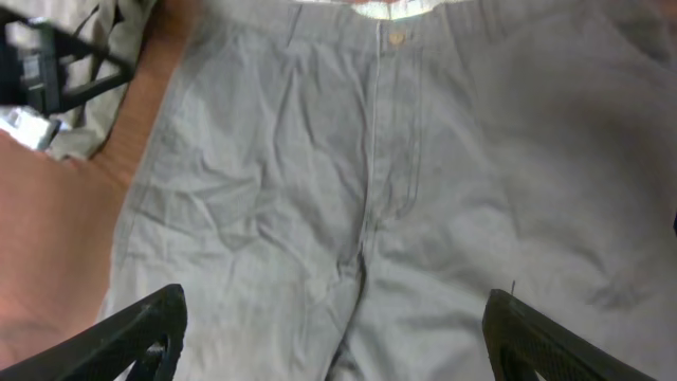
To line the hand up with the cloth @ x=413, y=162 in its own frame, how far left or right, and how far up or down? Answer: Right by 7.1 centimeters and down by 3.9 centimeters.
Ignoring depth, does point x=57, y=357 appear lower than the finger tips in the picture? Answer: Yes.
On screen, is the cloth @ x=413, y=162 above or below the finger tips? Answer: Above.
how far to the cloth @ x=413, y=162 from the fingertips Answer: Around 24.4 centimeters.
